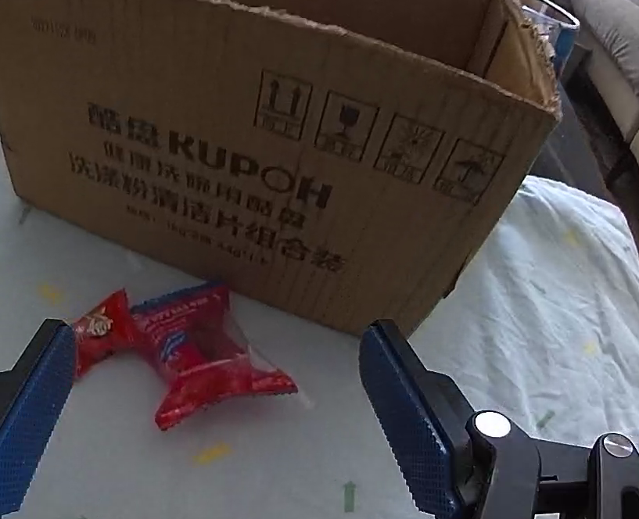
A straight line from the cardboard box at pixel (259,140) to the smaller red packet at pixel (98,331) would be 108 millimetres long.
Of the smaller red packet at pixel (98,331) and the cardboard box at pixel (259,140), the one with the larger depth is the smaller red packet.
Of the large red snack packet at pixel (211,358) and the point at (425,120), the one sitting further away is the large red snack packet at pixel (211,358).
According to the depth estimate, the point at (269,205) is 186 millimetres from the camera.
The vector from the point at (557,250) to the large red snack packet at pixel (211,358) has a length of 264 millimetres.
